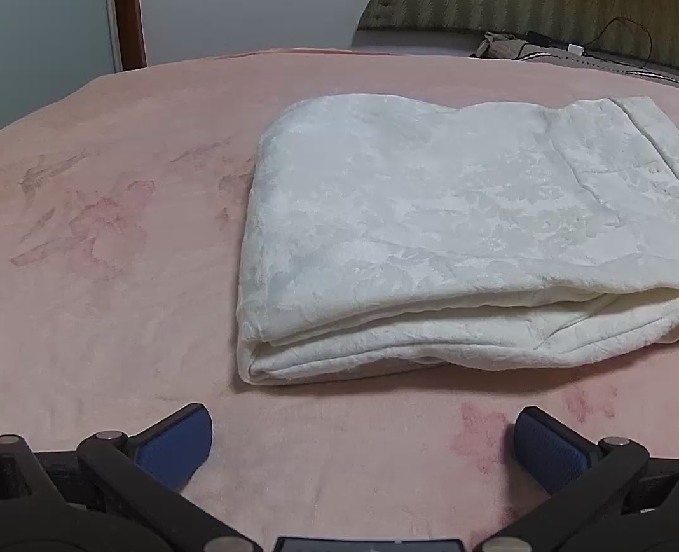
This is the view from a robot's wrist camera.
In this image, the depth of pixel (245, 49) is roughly 1.38m.
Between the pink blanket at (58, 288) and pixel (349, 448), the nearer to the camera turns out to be pixel (349, 448).
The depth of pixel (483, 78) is 0.57m.
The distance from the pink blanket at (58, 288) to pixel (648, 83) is 0.88m.
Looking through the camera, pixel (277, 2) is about 1.29m away.
